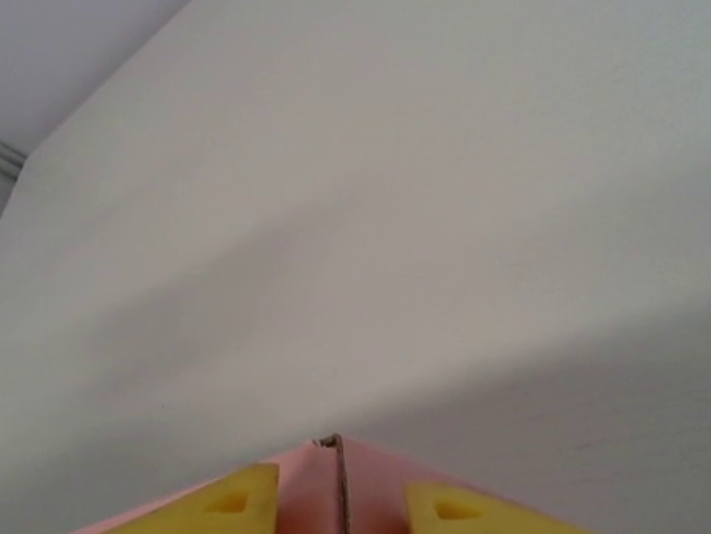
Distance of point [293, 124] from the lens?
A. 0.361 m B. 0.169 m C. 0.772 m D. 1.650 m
A
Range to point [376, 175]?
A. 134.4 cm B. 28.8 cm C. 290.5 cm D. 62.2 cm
B
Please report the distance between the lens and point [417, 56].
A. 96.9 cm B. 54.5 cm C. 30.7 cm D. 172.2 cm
C
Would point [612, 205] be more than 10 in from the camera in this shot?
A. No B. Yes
A
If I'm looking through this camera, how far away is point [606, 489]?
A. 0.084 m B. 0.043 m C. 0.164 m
C
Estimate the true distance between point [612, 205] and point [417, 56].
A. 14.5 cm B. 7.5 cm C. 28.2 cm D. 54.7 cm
A
